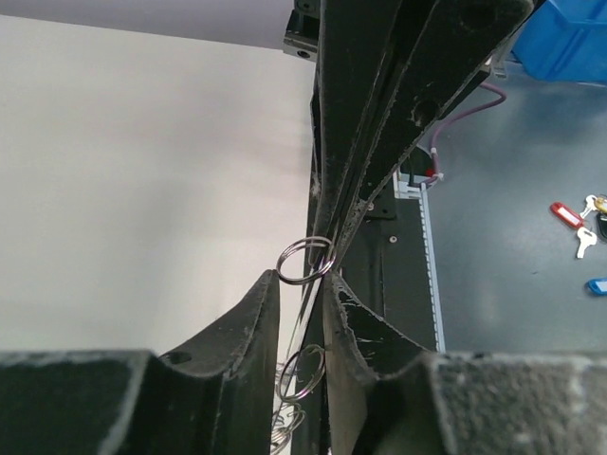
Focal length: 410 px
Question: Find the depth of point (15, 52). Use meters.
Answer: 0.647 m.

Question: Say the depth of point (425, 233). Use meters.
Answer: Roughly 0.530 m from the viewpoint.

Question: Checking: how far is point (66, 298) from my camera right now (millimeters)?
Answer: I'd estimate 445 mm.

